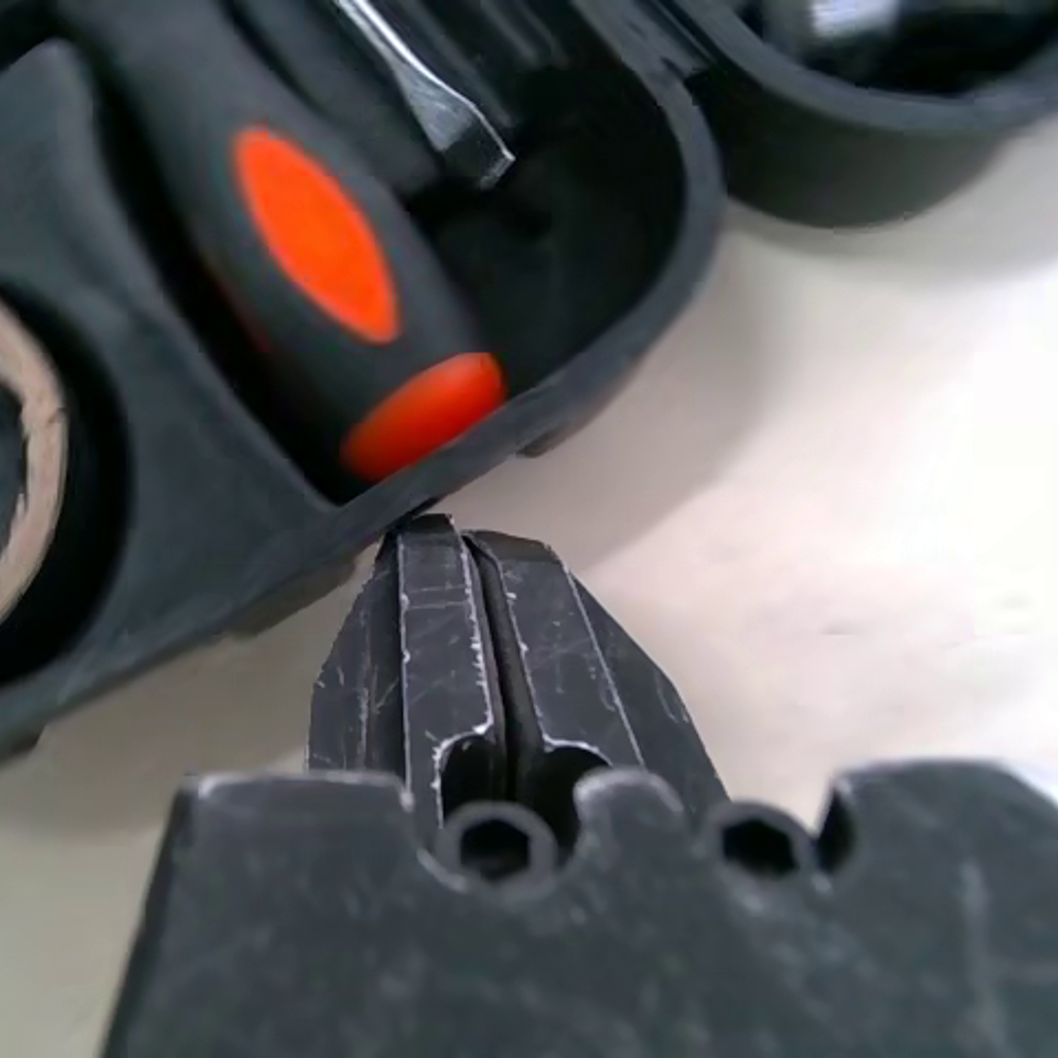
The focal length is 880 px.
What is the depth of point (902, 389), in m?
0.124
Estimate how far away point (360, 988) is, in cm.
4.2
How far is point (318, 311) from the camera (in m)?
0.106
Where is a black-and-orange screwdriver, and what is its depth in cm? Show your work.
Position in the image: (325, 265)
Opposite edges: (202, 257), (360, 161)
Apparent size = √((360 - 202)² + (257 - 161)²) = 185 px
True size ≈ 2.4 cm
Distance = focal length × true size / apparent size = 880 × 2.4 / 185 = 11.4 cm
